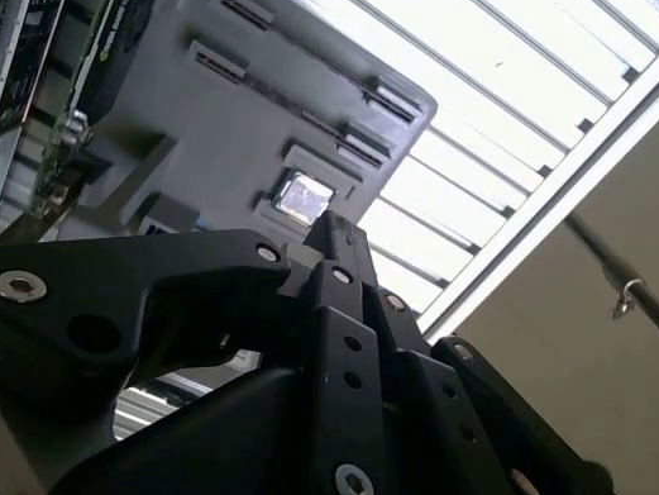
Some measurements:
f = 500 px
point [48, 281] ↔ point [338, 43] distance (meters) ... 0.282
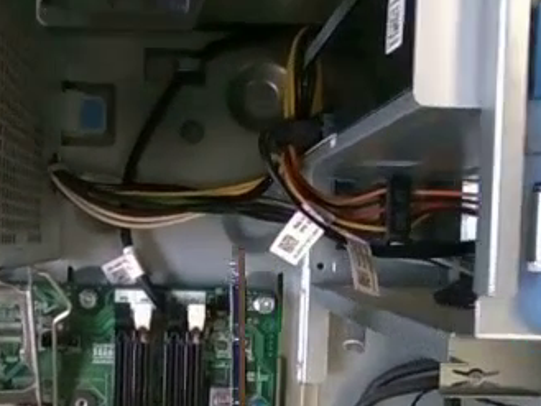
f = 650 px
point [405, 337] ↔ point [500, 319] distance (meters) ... 0.037
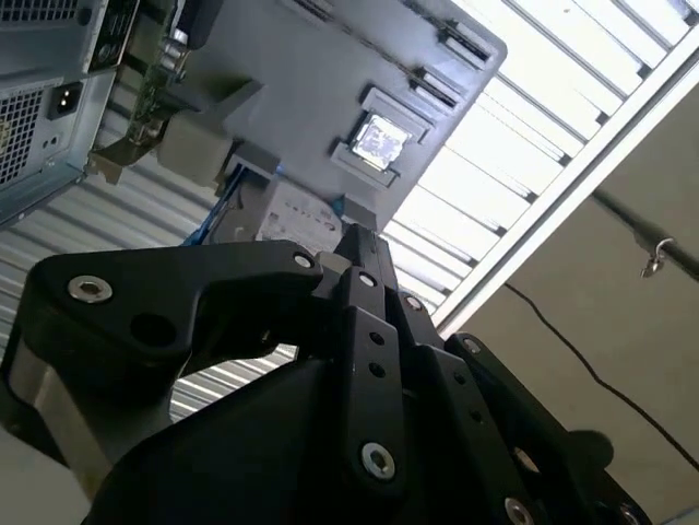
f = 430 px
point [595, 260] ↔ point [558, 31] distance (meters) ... 1.221
